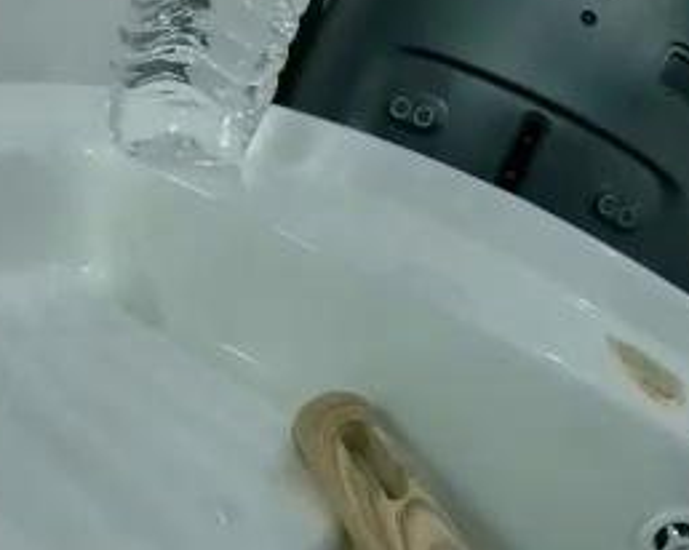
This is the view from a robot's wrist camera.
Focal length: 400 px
Checking: how far is point column 506, row 279 from my camera right now? Give it in meters. Answer: It's about 0.157 meters away.
Tell me the distance between the camera and point column 228, row 433. Give it in meters. Answer: It's about 0.118 meters away.
Quick one: how much further out is point column 297, row 177 than point column 490, row 332? Give it in meters. Answer: About 0.096 meters.
Tell me the distance between the camera and point column 551, row 372. Give it in meters. Answer: Looks like 0.105 meters.
How long would a straight line from point column 214, row 311 to point column 556, row 340 be? Give it in meters. Answer: Around 0.121 meters.
For this image, determine the depth of point column 556, row 340. Give it in meters. Answer: Approximately 0.119 meters.
